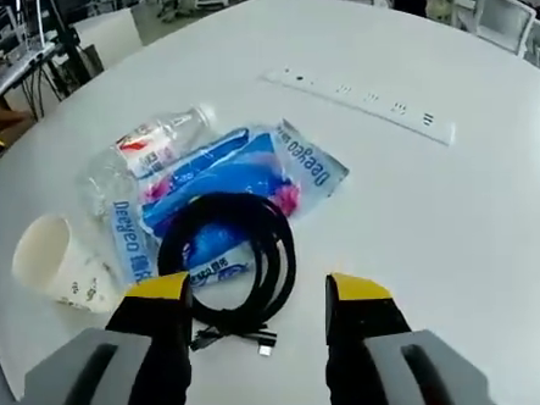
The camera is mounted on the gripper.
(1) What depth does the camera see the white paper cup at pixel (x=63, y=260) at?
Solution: 12.6 centimetres.
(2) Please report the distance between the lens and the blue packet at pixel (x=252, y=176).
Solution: 21.5 centimetres.
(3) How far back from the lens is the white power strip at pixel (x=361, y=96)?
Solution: 31.8 centimetres.
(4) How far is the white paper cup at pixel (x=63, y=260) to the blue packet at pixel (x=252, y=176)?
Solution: 16.3 centimetres.
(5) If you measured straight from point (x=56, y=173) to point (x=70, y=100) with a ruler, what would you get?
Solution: 29.1 centimetres.
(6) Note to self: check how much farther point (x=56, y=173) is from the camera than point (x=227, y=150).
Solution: 5.4 centimetres.
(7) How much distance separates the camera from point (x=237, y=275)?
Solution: 20.3 centimetres.
